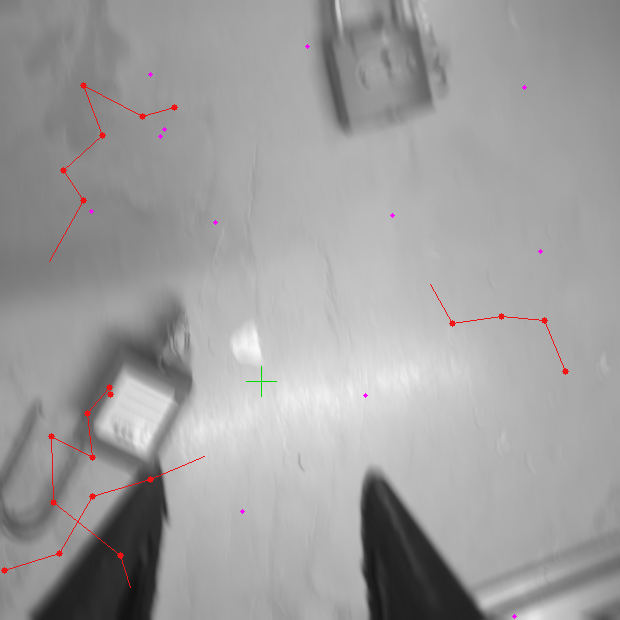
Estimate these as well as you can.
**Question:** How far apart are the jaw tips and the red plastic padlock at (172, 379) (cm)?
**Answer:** The gap is 10.7 centimeters.

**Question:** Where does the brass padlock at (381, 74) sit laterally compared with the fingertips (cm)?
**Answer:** Close to 6.1 centimeters right.

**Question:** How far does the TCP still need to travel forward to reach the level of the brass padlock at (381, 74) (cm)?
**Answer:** About 15.9 centimeters.

